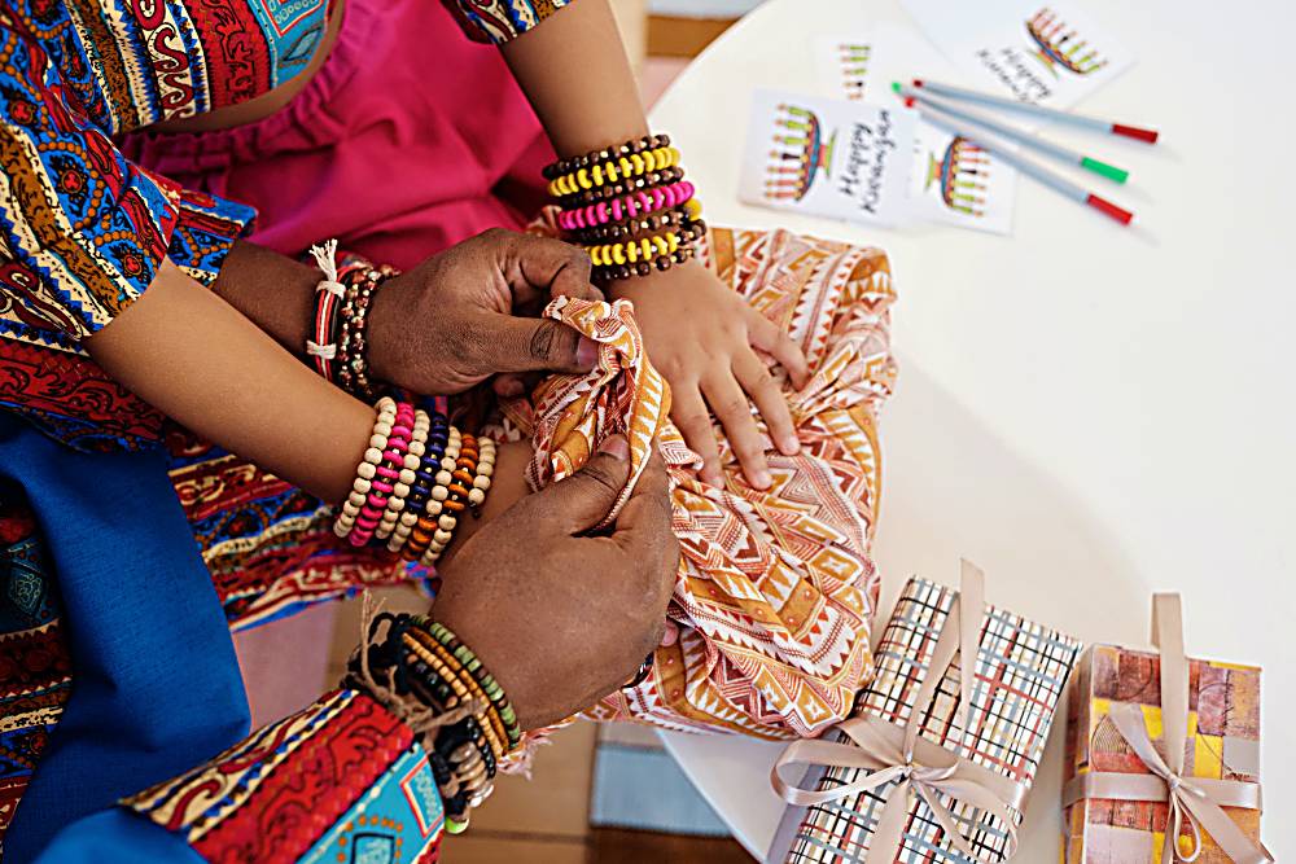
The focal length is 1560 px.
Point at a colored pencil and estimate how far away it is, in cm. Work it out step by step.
Pixel: (1038, 112)
Endpoints: (914, 83), (1157, 135)
Apparent span = √((1157 - 914)² + (135 - 83)²) = 249 px
Actual span ≈ 15.4 cm
Depth = focal length · actual span / apparent span = 1560 · 15.4 / 249 = 96.5 cm
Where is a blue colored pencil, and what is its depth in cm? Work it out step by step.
Pixel: (1027, 165)
Endpoints: (920, 108), (1130, 219)
Apparent span = √((1130 - 920)² + (219 - 108)²) = 238 px
Actual span ≈ 14.4 cm
Depth = focal length · actual span / apparent span = 1560 · 14.4 / 238 = 94.4 cm
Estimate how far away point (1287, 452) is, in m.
0.884
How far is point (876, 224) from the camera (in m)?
0.949
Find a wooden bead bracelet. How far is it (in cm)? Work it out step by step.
Pixel: (604, 156)
Endpoints: (541, 174), (669, 136)
Apparent span = √((669 - 541)² + (174 - 136)²) = 134 px
Actual span ≈ 6.9 cm
Depth = focal length · actual span / apparent span = 1560 · 6.9 / 134 = 80.3 cm
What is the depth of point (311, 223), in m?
0.817
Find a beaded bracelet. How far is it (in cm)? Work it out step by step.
Pixel: (437, 697)
Endpoints: (367, 604), (491, 790)
Apparent span = √((491 - 367)² + (790 - 604)²) = 224 px
Actual span ≈ 9.3 cm
Depth = focal length · actual span / apparent span = 1560 · 9.3 / 224 = 64.8 cm
